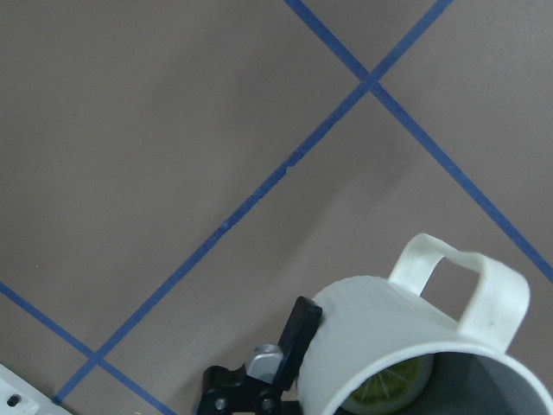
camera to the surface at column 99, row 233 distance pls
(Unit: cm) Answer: approx. 38.7 cm
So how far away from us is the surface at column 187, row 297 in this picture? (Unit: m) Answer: approx. 0.404 m
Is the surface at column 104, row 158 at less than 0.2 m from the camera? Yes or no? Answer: no
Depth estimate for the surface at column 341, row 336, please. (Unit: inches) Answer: approx. 6.6 in
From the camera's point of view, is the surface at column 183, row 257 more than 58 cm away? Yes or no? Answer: no
